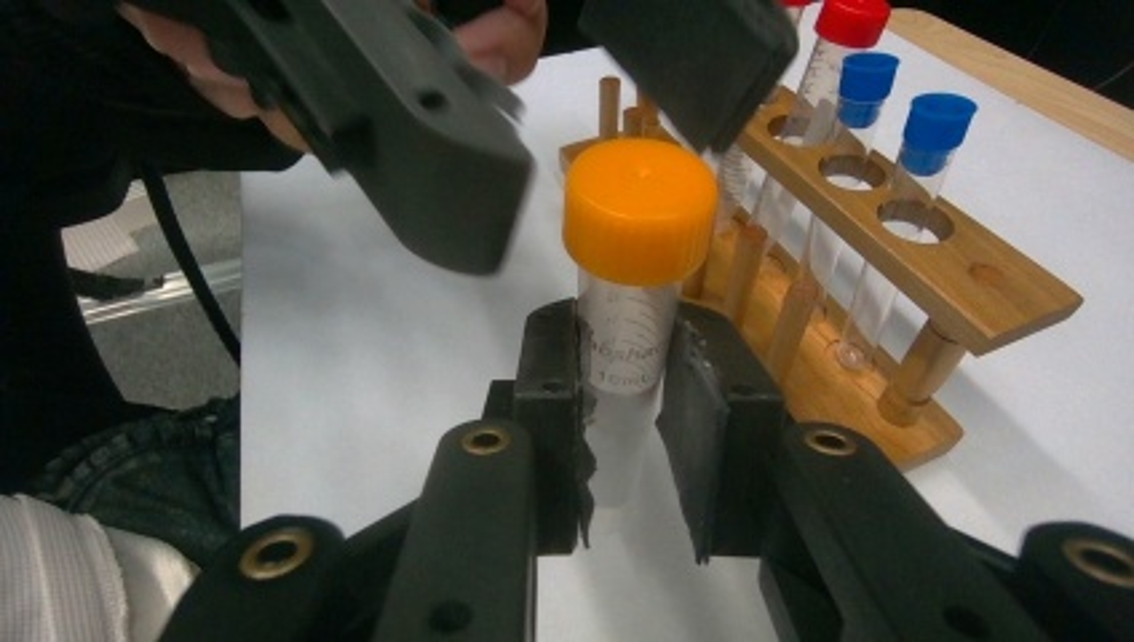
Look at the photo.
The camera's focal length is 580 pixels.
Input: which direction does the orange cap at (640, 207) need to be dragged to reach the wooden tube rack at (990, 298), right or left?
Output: right
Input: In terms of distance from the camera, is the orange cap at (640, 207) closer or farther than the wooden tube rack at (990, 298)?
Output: closer
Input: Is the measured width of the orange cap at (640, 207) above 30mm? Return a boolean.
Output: False
